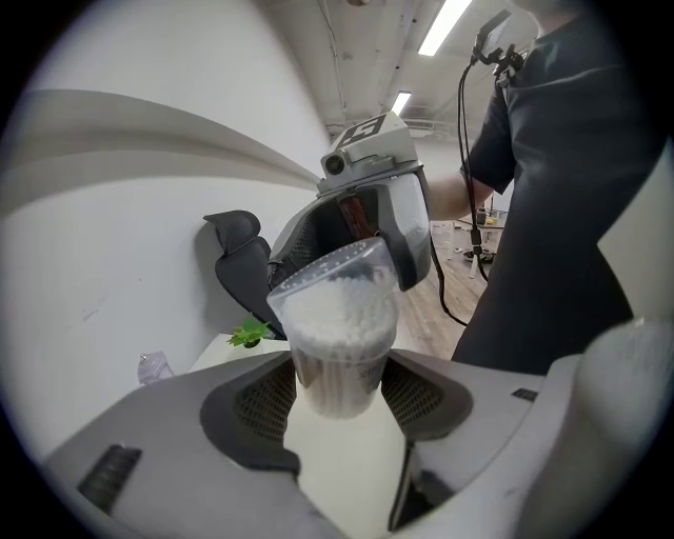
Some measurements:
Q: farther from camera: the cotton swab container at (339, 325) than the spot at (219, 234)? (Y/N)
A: N.
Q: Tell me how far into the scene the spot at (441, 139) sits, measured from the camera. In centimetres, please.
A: 352.8 cm.
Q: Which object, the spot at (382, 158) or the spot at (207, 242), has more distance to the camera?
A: The spot at (207, 242).
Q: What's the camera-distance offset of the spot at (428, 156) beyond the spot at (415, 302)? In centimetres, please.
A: 206.7 cm.
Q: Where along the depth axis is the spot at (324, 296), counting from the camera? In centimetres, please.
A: 8.3 cm.
